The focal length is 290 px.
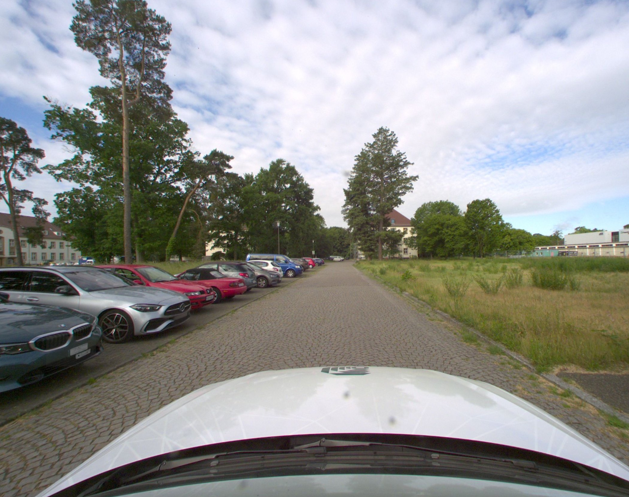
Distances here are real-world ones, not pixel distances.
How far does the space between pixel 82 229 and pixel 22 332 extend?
2952 inches

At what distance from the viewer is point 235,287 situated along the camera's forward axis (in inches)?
429

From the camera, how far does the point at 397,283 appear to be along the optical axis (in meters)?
14.4

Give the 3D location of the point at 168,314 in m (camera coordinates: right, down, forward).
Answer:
(-2.99, 1.36, 6.37)

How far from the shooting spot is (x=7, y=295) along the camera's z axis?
508cm

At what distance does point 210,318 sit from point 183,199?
178 feet

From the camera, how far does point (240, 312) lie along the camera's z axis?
30.1ft

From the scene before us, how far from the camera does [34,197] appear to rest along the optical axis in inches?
1869

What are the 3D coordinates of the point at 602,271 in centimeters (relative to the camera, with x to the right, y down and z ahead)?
(1717, 136, 1575)

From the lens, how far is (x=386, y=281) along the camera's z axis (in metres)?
16.9

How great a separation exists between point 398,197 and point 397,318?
58.7 metres

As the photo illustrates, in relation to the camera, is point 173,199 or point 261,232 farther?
point 261,232

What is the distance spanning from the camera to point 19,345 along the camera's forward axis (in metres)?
3.62

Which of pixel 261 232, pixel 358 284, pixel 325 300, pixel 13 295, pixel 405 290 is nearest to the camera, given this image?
pixel 13 295

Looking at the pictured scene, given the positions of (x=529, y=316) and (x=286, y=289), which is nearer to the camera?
(x=529, y=316)

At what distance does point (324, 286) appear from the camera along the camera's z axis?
15381 millimetres

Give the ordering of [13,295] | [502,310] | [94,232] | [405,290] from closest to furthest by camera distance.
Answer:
[13,295], [502,310], [405,290], [94,232]

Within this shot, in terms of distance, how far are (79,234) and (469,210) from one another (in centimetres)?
7751

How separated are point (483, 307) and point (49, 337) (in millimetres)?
7969

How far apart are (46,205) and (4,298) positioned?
187 ft

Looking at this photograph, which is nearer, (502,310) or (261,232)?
(502,310)

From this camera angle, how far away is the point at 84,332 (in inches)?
172

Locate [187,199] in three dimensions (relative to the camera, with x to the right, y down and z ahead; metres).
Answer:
(-19.77, -7.56, 48.55)
